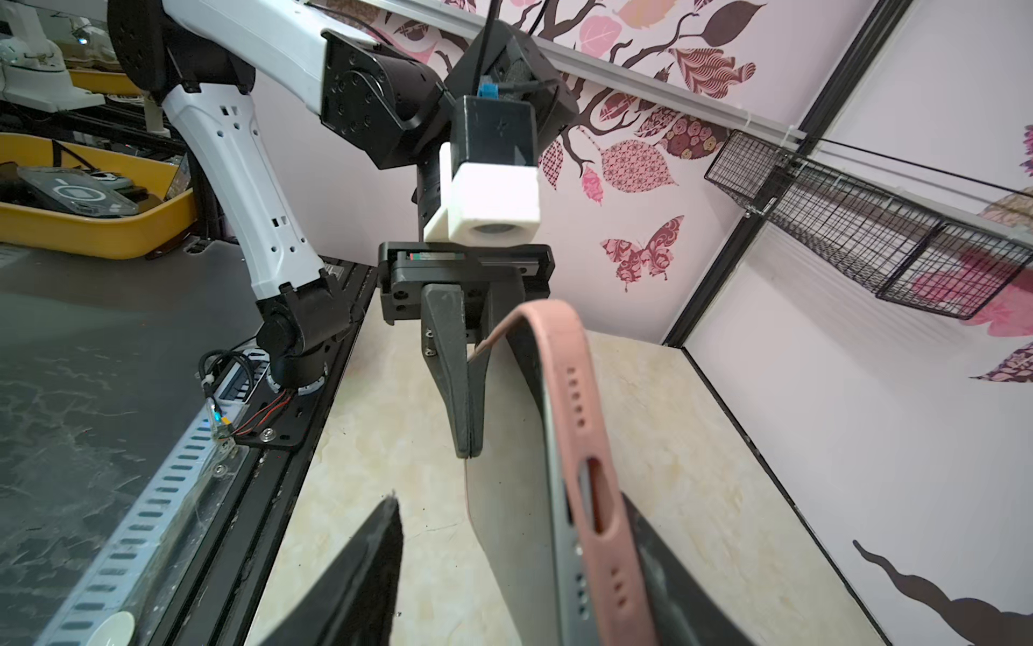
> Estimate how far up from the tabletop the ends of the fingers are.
32 cm.
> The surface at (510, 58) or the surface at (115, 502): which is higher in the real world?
The surface at (510, 58).
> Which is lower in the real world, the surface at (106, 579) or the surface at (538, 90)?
The surface at (106, 579).
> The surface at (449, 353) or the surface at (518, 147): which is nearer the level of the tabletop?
The surface at (449, 353).
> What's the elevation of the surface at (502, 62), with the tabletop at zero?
40 cm.
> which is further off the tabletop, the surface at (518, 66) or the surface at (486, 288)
The surface at (518, 66).
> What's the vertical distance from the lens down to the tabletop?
41 cm.
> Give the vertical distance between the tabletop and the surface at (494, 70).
40 cm.
